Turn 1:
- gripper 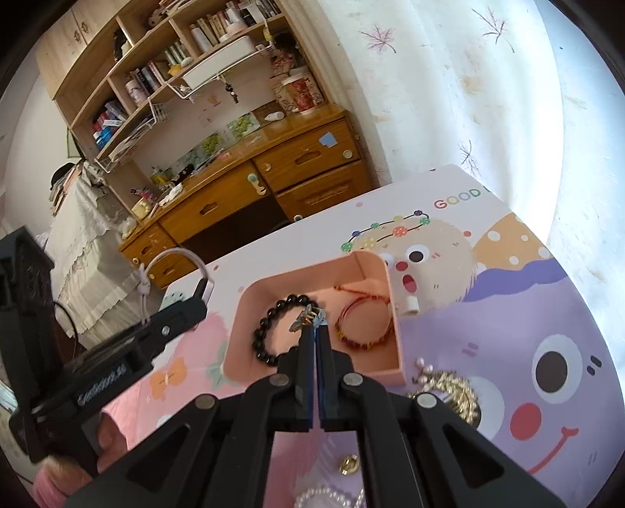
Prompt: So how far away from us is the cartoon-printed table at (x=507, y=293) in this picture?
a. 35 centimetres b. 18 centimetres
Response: b

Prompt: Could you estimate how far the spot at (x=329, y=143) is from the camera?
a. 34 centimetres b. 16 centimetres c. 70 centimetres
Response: c

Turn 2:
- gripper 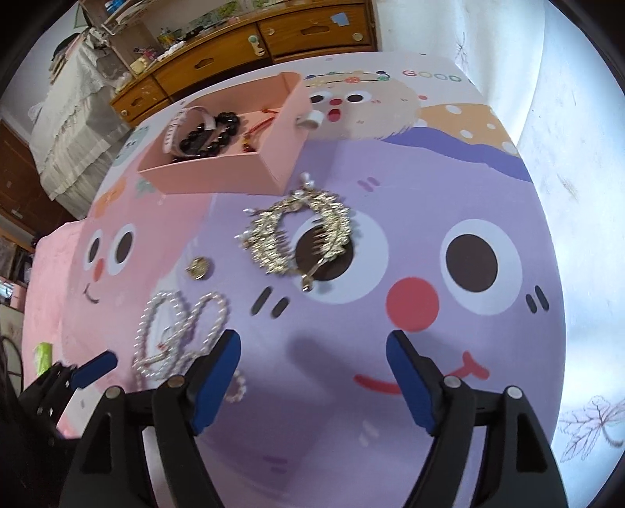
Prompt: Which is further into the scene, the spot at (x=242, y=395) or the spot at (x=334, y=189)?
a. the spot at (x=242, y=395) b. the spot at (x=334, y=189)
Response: b

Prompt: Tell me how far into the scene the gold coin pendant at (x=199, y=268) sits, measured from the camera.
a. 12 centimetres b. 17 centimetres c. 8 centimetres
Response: b

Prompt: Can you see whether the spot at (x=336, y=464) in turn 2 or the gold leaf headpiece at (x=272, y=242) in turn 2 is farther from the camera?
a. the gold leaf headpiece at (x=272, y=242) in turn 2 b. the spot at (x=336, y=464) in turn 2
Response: a

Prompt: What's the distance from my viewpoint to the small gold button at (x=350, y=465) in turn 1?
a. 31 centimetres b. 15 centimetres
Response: b

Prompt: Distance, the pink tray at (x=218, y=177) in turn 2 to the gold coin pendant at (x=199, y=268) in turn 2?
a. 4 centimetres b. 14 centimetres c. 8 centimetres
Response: c

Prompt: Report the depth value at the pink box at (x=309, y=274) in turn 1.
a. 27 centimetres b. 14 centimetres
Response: a

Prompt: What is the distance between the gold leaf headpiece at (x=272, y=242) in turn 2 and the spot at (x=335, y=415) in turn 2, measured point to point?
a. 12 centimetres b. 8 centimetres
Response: a

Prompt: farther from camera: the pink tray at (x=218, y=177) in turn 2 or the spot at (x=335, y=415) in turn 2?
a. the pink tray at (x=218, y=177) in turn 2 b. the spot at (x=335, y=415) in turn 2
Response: a

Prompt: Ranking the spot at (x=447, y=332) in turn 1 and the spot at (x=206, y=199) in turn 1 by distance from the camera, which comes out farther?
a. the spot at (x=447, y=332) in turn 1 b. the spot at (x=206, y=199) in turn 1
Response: b

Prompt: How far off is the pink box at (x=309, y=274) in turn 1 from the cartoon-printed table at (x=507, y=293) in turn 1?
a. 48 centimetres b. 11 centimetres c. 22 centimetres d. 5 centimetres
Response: c

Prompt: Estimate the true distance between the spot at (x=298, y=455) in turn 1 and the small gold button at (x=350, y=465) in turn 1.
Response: 5 centimetres

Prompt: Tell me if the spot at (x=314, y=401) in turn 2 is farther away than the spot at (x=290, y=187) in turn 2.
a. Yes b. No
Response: b

